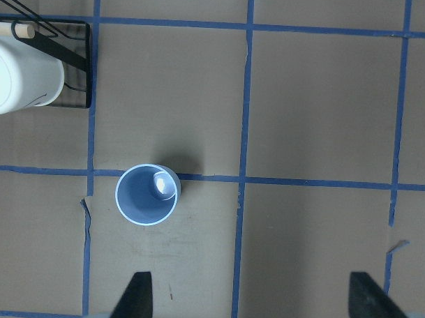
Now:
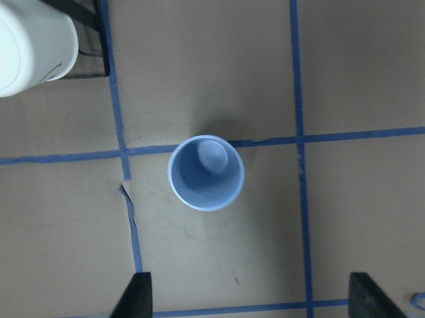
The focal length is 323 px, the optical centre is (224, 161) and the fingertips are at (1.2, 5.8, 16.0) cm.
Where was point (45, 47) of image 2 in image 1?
[33, 80]
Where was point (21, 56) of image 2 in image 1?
[12, 85]
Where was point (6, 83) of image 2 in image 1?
out of view
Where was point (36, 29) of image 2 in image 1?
[29, 67]
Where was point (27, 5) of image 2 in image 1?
[25, 50]
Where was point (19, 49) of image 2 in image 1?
[11, 80]
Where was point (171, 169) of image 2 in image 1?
[119, 188]
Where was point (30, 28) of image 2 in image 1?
[23, 66]
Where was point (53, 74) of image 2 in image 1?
[38, 101]
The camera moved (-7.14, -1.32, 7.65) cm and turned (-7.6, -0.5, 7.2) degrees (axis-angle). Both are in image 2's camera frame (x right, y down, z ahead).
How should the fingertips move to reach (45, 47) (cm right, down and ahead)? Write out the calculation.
Same point in image 1: (33, 80)
Lens distortion: small
Without the rotation = (33, 80) rotated by (7.6, 0.5, -7.2) degrees = (18, 59)
Disparity in x = 18 - 45 = -27 px
Pixels from centre = 18 - 224 = -206 px
Depth = (focal length * move right - pixels from centre * move ahead) / disparity = (323 * (-7.14) - (-206) * 7.65) / (-27) = (-2306.22 - (-1575.9)) / (-27) = -730.32 / (-27) = 27.0 cm
Right of the camera: about -15.0 cm
Down from the camera: about -9.7 cm
Offset = (right, down, depth) - fingertips = (-15.0, -9.7, 27.0) - (1.2, 5.8, 16.0) = (-16.2, -15.5, 11.0) cm
Between the fingers? no
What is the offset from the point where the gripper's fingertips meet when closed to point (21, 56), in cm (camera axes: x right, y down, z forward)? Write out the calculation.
Same point in image 1: (12, 85)
Lens distortion: small
Without the rotation = (12, 85) rotated by (7.6, 0.5, -7.2) degrees = (-2, 67)
Disparity in x = -2 - 21 = -23 px
Pixels from centre = -2 - 224 = -226 px
Depth = (focal length * move right - pixels from centre * move ahead) / disparity = (323 * (-7.14) - (-226) * 7.65) / (-23) = (-2306.22 - (-1728.9)) / (-23) = -577.32 / (-23) = 25.1 cm
Right of the camera = (x - centre x) * depth / focal length = (21 - 224) * 25.1 / 323 = -15.8 cm
Down from the camera = (y - centre y) * depth / focal length = (56 - 161) * 25.1 / 323 = -8.2 cm
Offset = (right, down, depth) - fingertips = (-15.8, -8.2, 25.1) - (1.2, 5.8, 16.0) = (-17.0, -14.0, 9.1) cm
Between the fingers? no
